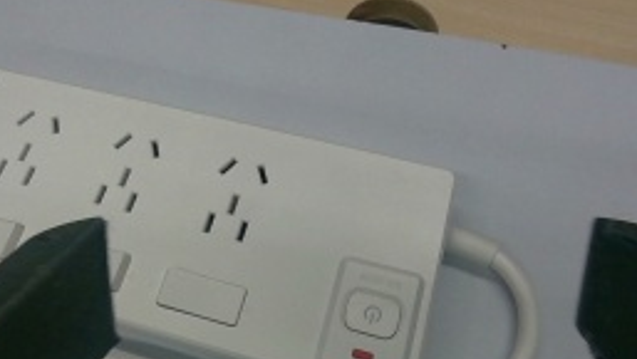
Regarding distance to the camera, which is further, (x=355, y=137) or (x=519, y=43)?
(x=519, y=43)

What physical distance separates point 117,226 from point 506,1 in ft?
0.743

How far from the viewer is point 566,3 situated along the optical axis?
28.9 centimetres

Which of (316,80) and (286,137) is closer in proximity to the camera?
(286,137)

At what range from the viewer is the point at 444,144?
0.230 m

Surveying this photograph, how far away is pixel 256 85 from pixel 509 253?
0.129m

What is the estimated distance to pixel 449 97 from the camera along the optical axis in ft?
0.788

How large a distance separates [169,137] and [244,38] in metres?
0.074

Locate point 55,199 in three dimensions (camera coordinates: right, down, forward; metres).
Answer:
(-0.099, 0.007, 0.198)

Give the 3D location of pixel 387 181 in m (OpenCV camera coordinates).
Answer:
(0.025, 0.001, 0.198)

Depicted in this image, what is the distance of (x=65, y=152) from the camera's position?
206 mm

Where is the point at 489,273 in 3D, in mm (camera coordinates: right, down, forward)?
(65, 36, 207)

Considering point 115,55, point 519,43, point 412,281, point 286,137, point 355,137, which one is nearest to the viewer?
point 412,281

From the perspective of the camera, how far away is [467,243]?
0.201 meters

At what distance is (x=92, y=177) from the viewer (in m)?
0.201

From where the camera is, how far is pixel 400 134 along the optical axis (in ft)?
0.765

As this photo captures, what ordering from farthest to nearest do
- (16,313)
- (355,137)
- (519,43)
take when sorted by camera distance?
(519,43)
(355,137)
(16,313)

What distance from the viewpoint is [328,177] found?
0.653 feet

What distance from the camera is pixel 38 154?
0.676ft

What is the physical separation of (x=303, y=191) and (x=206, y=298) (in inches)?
2.02

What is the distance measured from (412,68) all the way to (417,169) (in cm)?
6.7
